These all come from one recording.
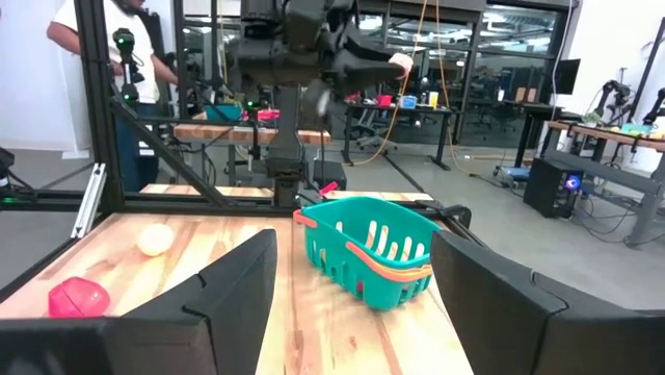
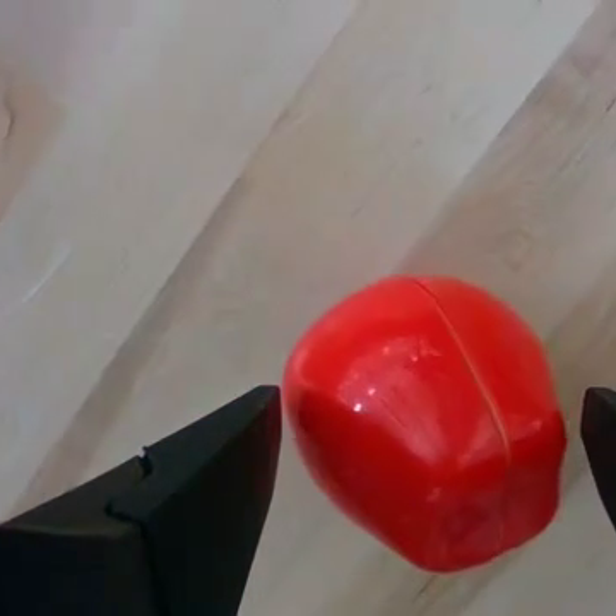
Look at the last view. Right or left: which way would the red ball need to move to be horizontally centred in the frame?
Left

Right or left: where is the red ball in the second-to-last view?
Left

